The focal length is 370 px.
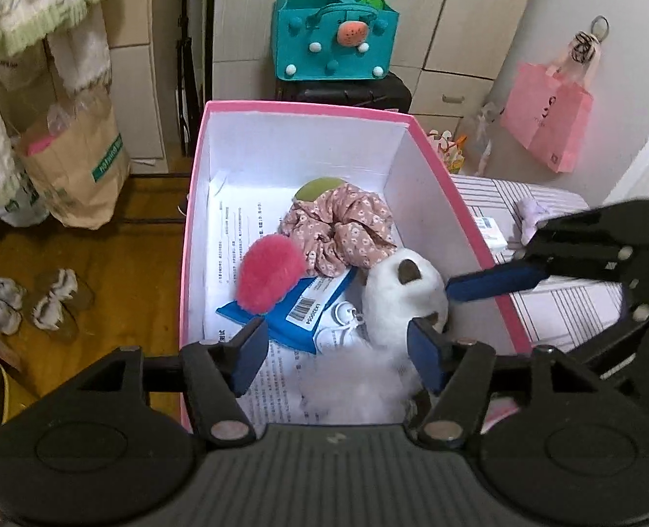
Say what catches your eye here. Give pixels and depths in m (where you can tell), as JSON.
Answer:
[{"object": "pink fluffy puff", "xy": [269, 272], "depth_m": 0.253}, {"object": "blue wipes pack", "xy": [310, 307], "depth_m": 0.277}, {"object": "pink box", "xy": [432, 159], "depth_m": 0.297}, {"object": "floral scrunchie", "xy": [344, 232], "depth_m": 0.276}, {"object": "green ball", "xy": [316, 189]}, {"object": "teal felt bag", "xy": [334, 34], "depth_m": 0.700}]

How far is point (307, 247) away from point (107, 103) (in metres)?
0.910

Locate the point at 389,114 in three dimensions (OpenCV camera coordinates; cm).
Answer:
(6.1, -14.1, 32.0)

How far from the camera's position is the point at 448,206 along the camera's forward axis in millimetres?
279

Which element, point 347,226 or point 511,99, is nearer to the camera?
point 347,226

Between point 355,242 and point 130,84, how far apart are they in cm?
104.1

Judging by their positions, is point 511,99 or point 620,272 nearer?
point 620,272

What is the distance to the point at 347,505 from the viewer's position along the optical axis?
42 millimetres

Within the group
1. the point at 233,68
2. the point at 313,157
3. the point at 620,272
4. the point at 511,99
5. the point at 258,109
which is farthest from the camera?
the point at 511,99

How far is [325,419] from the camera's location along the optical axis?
24.8 centimetres

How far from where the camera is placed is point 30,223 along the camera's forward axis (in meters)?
0.833

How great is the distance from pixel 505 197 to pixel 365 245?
301 millimetres

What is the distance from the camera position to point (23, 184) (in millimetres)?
729

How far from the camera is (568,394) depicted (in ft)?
0.204

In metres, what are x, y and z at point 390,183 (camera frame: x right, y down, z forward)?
(0.070, -0.085, 0.377)

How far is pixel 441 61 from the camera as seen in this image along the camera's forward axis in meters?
1.020

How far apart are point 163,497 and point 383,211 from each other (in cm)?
26.5

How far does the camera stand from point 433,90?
43.95 inches
